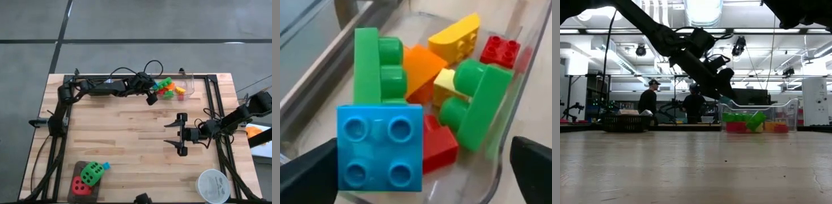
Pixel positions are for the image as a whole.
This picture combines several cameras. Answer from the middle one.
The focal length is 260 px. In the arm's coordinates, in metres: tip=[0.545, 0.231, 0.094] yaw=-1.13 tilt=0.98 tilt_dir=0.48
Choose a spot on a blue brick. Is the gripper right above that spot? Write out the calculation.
Blue brick: at (380, 149)
Where the gripper would land: (429, 147)
Gap right in the picture: about -0.018 m
Gap up in the picture: about -0.006 m
Picture right, in the arm's axes = (cos(yaw), sin(yaw)) = (cos(-1.13), sin(-1.13)) = (0.427, -0.904)
Picture up, in the arm's axes = (-sin(yaw), cos(yaw)) = (0.904, 0.427)
Move = gap right * picture right + gap up * picture up = -0.018 * (0.427, -0.904) + (-0.006) * (0.904, 0.427) = (-0.013, 0.014) m
Target = tip + move = (0.545, 0.231) + (-0.013, 0.014) = (0.532, 0.245) m
Length of the move = sqrt((-0.013)^2 + 0.014^2) = 0.019 m
Lined up (within 0.02 m)? 0.019 < 0.02, so yes
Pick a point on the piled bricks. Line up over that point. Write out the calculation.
Piled bricks: at (455, 83)
Where the gripper would land: (429, 147)
Gap right in the picture: about 0.024 m
Gap up in the picture: about 0.076 m
Picture right, in the arm's axes = (cos(yaw), sin(yaw)) = (cos(-1.13), sin(-1.13)) = (0.427, -0.904)
Picture up, in the arm's axes = (-sin(yaw), cos(yaw)) = (0.904, 0.427)
Move = gap right * picture right + gap up * picture up = 0.024 * (0.427, -0.904) + 0.076 * (0.904, 0.427) = (0.079, 0.011) m
Target = tip + move = (0.545, 0.231) + (0.079, 0.011) = (0.624, 0.242) m
Length of the move = sqrt(0.079^2 + 0.011^2) = 0.080 m
Lined up before moving (within 0.02 m)? 0.080 >= 0.02, so no
